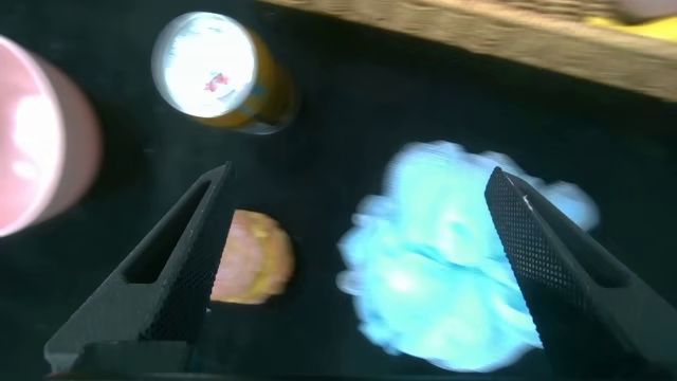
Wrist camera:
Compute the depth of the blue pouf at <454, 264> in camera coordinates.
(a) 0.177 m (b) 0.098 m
a

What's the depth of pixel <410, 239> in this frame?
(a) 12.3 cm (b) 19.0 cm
b

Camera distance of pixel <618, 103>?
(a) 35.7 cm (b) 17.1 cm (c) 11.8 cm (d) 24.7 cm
d

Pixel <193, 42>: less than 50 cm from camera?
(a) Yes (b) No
a

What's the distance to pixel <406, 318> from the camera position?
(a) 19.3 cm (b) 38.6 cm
a

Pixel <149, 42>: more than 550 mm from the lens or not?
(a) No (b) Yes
a

